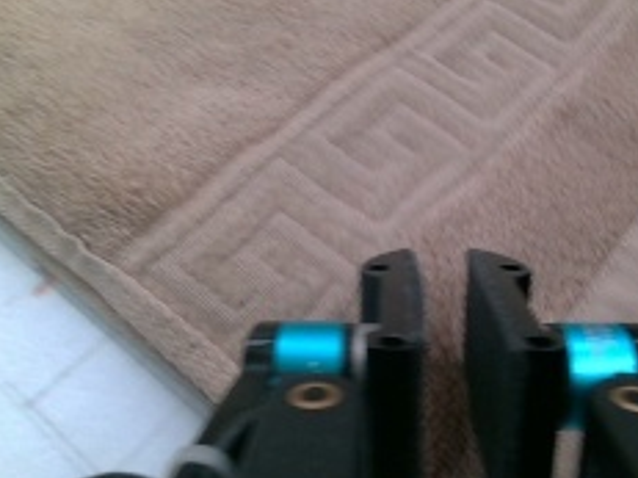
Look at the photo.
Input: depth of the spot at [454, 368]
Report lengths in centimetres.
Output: About 10.7 centimetres from the camera.
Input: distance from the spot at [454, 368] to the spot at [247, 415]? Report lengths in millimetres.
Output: Best guess: 49 millimetres.
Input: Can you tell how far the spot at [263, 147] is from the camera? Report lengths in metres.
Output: 0.161 metres, roughly.
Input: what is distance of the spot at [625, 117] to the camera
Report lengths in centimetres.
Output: Somewhere near 16.9 centimetres.
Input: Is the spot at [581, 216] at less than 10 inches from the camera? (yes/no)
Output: Yes
